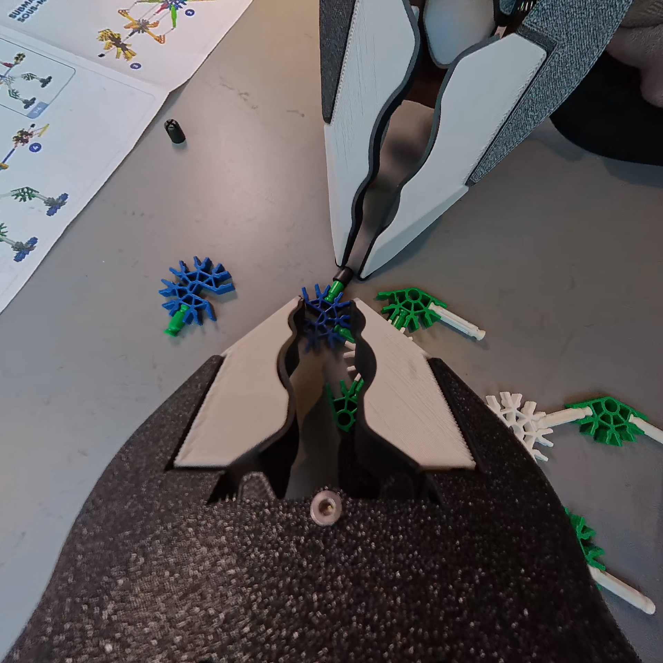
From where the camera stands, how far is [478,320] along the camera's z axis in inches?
6.21

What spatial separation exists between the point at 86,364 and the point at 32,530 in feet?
0.24

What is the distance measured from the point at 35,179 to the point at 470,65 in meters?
0.23

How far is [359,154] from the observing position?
0.12 meters

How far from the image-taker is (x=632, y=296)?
165mm

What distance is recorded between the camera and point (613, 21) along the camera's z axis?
81 millimetres

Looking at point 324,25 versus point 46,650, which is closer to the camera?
point 46,650

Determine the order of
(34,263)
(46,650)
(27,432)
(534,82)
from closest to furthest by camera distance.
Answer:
(46,650) → (534,82) → (27,432) → (34,263)

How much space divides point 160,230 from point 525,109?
181 mm

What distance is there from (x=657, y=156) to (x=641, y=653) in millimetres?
275

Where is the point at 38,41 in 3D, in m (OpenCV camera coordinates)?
(-0.200, -0.198, 0.190)

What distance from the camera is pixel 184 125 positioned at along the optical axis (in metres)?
0.18

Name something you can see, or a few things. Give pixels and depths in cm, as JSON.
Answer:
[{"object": "green rod", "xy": [177, 320], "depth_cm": 14.4}, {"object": "grey table", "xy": [251, 179], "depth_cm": 17.3}, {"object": "loose black cap", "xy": [174, 132], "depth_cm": 17.1}, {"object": "small black cap", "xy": [342, 275], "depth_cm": 15.4}, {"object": "dark blue snowflake connector", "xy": [326, 317], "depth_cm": 14.7}, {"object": "instruction sheet", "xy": [71, 107], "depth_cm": 17.9}]

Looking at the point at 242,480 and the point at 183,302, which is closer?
the point at 242,480

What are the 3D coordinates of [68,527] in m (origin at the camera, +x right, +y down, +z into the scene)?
(-0.119, 0.088, 0.126)

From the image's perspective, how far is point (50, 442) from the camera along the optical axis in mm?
134

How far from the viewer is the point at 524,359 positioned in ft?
0.50

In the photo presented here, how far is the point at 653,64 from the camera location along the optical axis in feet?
0.48
